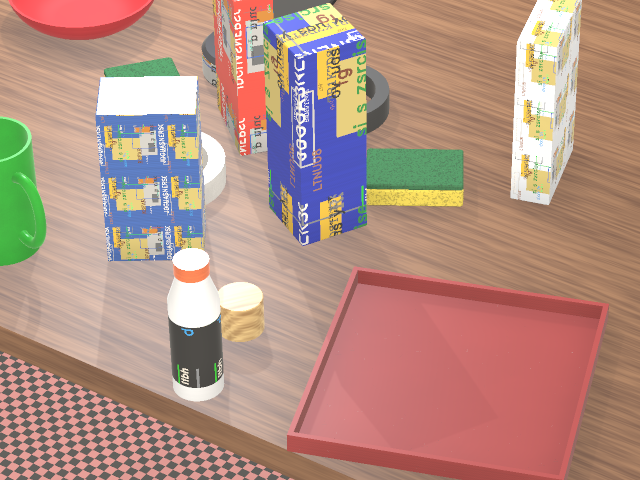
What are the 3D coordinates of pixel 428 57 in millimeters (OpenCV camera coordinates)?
(110, -186, 2426)

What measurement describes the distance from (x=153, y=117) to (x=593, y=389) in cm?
44.5

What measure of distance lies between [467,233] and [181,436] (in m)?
1.10

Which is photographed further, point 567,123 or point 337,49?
point 567,123

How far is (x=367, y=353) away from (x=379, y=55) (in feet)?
1.55

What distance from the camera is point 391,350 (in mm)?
2056

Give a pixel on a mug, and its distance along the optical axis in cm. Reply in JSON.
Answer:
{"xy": [18, 195], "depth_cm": 212.6}

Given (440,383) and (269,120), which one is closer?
(440,383)

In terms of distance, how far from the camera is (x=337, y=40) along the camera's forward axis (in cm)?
207.6

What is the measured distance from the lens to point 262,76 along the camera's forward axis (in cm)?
224.6

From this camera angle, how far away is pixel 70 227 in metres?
2.21

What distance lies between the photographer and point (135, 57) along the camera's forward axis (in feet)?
7.99

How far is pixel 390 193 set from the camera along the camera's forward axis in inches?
87.25

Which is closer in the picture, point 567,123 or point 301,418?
point 301,418

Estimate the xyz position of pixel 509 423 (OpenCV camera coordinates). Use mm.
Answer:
(157, 152, 1979)

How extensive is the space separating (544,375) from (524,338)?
51 mm

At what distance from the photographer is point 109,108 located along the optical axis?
207.6cm

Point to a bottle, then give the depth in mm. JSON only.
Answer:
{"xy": [195, 328], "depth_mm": 1963}

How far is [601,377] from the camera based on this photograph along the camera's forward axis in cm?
202.8
